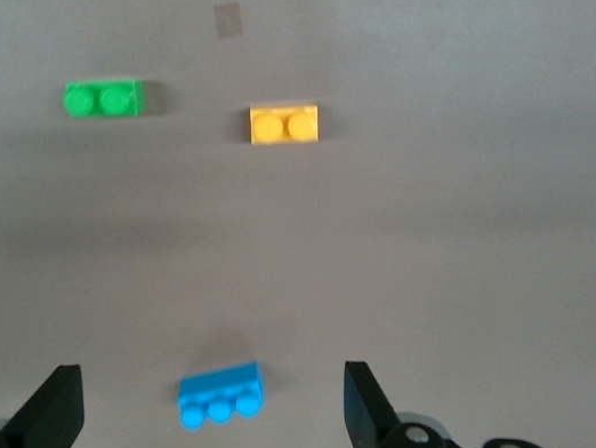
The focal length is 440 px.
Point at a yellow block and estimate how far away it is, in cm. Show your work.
Location: (294, 124)
Opposite edges: (251, 126), (316, 123)
Size in the image = √((316 - 251)² + (126 - 123)²) = 65 px
True size ≈ 5.9 cm
Depth = focal length · true size / size in the image = 440 · 5.9 / 65 = 39.9 cm
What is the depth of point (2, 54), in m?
0.43
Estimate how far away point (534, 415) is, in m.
0.55
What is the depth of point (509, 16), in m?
0.42
